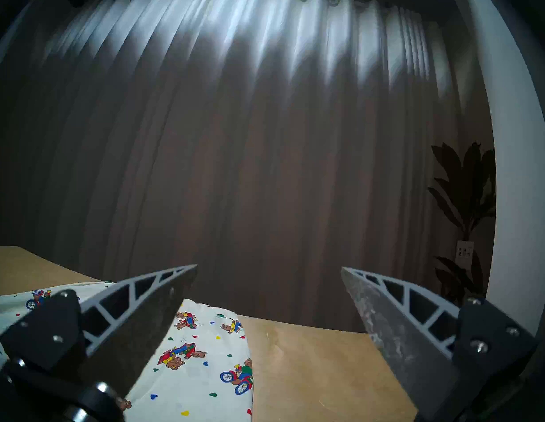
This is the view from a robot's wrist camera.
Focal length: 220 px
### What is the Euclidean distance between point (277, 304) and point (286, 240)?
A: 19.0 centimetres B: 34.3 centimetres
B

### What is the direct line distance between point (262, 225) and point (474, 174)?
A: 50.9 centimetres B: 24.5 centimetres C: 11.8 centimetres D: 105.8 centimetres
D

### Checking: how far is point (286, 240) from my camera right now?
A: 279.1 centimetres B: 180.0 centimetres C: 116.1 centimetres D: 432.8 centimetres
C

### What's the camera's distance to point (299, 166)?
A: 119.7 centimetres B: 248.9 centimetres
A

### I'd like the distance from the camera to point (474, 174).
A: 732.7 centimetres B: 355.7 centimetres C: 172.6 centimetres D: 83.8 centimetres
D

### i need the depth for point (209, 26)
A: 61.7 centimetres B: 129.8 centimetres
B

